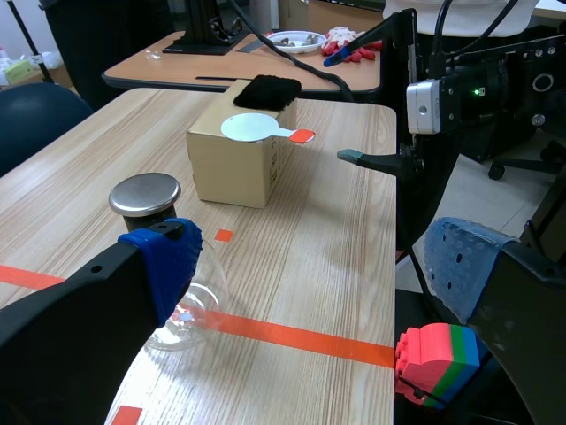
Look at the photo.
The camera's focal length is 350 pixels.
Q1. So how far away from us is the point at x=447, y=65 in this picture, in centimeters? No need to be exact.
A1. Looks like 34 cm.

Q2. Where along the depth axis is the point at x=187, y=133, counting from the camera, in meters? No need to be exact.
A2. I'd estimate 0.42 m.

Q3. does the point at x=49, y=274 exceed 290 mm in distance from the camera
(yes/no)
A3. yes

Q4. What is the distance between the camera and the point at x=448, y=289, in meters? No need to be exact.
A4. Around 0.11 m.

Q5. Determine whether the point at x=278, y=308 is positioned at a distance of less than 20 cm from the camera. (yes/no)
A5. no

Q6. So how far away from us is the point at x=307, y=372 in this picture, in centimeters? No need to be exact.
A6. Its depth is about 30 cm.

